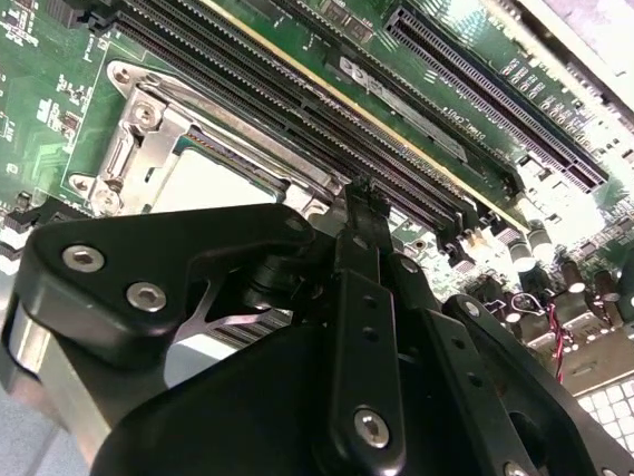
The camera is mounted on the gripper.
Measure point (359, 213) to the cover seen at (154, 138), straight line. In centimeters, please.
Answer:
7.5 centimeters
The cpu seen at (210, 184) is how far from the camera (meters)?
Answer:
0.163 meters
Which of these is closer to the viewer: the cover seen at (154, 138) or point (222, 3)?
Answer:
point (222, 3)
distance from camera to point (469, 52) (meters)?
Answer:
0.125 meters
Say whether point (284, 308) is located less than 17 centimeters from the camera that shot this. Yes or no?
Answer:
yes
